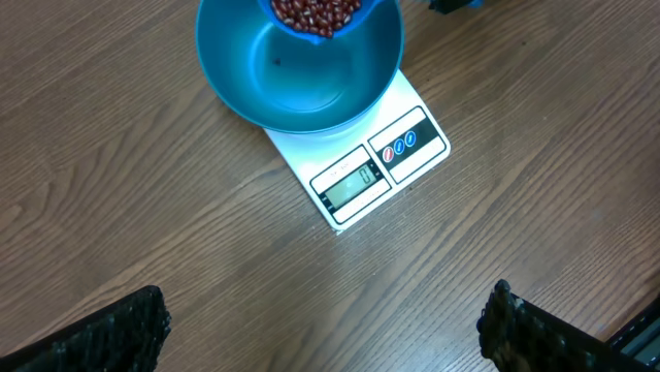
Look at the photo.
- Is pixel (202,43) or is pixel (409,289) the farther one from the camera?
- Pixel (409,289)
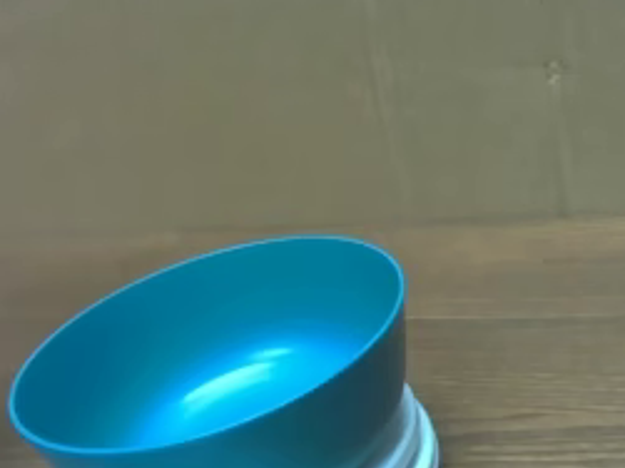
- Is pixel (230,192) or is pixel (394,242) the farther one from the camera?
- Pixel (230,192)
